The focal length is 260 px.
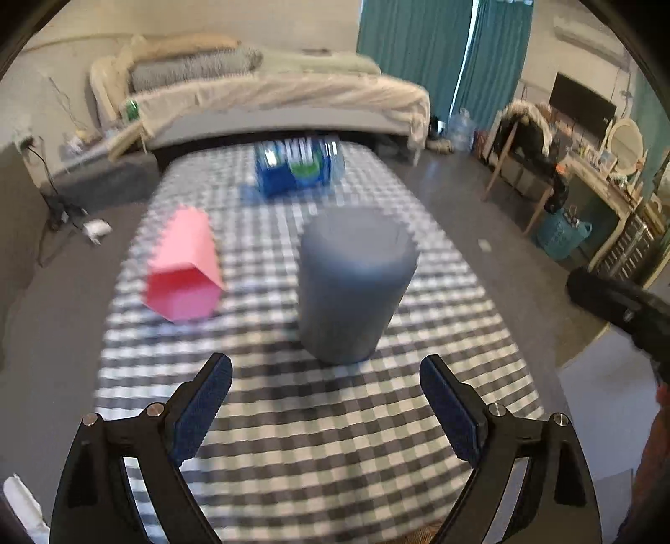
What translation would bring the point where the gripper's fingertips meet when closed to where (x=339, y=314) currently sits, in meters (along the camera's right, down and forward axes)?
(0.008, -0.019, 0.016)

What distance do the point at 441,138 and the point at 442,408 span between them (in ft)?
10.606

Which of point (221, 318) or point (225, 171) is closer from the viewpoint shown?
point (221, 318)

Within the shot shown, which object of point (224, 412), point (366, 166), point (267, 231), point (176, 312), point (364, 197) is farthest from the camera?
point (366, 166)

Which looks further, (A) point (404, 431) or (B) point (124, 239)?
(B) point (124, 239)

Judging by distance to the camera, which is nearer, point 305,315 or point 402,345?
point 305,315

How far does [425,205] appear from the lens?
136.2cm

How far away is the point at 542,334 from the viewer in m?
0.854

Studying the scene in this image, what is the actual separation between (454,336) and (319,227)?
168mm

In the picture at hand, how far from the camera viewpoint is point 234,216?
297mm

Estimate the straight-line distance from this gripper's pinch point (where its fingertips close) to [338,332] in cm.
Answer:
3.3

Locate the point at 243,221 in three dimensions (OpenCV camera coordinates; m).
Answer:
(-0.100, -0.079, 0.294)

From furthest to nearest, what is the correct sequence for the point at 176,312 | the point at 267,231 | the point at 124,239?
the point at 124,239, the point at 267,231, the point at 176,312

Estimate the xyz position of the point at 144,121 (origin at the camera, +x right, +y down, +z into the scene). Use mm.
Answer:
(-1061, -969, 993)

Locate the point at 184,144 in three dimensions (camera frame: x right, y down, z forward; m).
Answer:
(-1.018, -1.028, 1.439)

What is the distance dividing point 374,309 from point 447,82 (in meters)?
3.992

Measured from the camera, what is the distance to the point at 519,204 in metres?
1.700

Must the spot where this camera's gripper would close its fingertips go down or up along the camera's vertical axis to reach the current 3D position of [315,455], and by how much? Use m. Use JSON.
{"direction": "down", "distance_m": 0.079}

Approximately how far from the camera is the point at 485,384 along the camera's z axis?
187 mm

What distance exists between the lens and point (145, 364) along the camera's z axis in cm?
17.1

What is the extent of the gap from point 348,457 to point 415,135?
188.2 cm

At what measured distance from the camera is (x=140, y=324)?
0.633 feet

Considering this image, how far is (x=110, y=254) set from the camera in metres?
0.510

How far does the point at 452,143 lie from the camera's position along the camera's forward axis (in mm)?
2290

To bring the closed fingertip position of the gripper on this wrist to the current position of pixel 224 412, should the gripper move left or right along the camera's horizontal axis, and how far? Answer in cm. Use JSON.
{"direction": "left", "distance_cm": 7.3}

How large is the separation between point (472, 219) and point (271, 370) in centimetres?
156.7

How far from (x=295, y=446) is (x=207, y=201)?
1.036 feet
